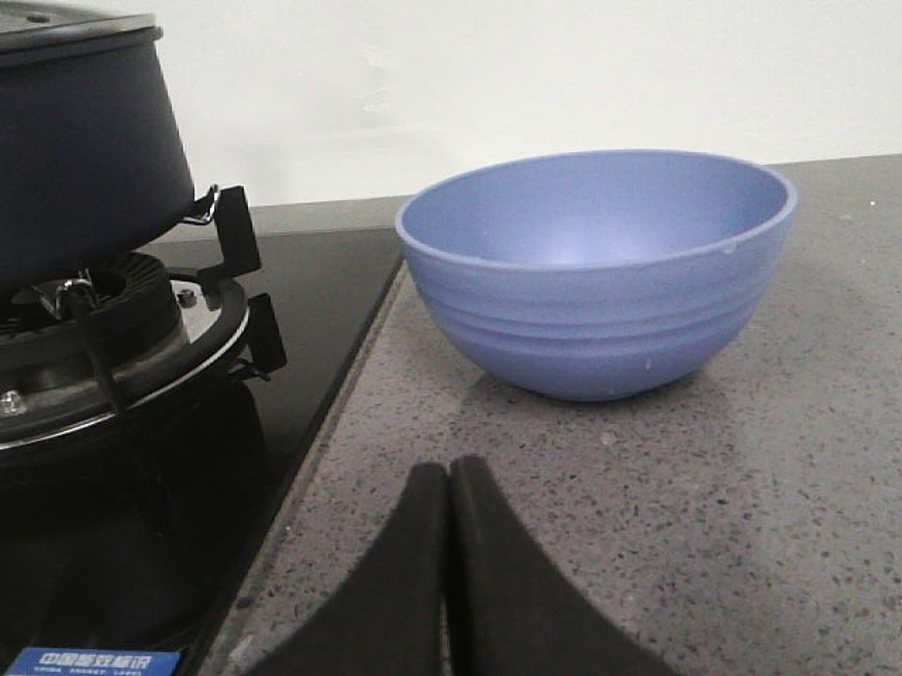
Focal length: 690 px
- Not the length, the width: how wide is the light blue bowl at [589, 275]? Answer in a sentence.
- Measured across, the light blue bowl at [589, 275] comes to 12.3cm.
